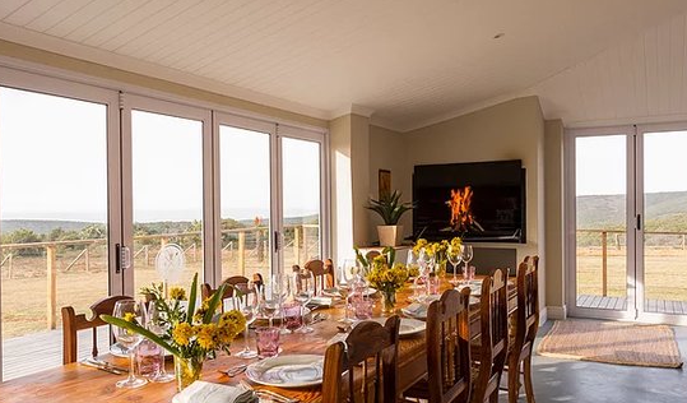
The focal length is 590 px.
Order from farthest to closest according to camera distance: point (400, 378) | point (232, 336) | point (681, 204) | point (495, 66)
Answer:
point (681, 204)
point (495, 66)
point (400, 378)
point (232, 336)

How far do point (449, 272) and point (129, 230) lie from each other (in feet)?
12.3

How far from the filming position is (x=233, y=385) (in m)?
1.78

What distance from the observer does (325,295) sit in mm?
3620

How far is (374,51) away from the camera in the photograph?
177 inches

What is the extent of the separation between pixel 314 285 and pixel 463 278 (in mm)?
1192

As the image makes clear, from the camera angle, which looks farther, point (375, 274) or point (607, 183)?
point (607, 183)

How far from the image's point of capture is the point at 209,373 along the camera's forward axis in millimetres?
1977

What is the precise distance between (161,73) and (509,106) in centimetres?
401

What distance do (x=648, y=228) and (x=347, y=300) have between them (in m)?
5.21

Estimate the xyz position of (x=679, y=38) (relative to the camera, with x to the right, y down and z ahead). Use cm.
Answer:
(296, -142, 519)

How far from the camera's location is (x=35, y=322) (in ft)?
11.1

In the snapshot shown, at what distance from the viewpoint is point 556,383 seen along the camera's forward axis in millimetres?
4474

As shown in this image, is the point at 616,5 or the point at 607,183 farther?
the point at 607,183

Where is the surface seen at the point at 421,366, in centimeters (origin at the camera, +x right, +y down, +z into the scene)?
(33, 69, 245)

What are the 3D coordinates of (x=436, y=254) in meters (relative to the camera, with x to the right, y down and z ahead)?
(0.69, 0.39, 4.34)

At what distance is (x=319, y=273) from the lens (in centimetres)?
410

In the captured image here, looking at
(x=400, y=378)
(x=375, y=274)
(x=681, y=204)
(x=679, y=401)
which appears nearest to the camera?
(x=400, y=378)

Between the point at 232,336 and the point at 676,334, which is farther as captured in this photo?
the point at 676,334

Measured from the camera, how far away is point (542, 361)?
5.12 metres

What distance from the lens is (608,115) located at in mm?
6751

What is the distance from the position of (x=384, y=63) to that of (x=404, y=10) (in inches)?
37.2

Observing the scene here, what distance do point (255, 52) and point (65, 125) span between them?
1.31 meters
